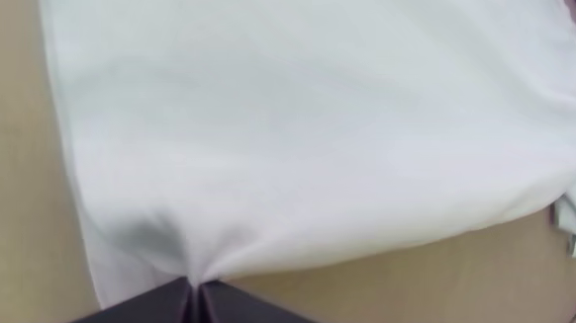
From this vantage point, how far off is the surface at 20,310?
123 mm

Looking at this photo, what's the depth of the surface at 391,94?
195 mm

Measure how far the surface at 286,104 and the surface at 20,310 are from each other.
178 mm

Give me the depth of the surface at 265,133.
168 mm

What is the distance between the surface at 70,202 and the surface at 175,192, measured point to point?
52 mm

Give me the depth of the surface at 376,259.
193 mm

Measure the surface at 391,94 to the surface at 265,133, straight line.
83 mm

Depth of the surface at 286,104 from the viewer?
172 mm

